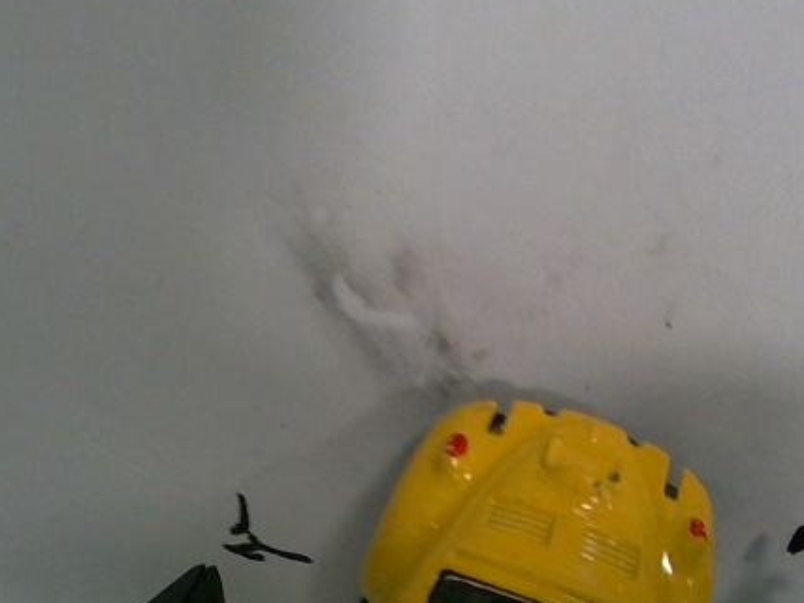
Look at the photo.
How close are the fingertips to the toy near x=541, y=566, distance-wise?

15 mm

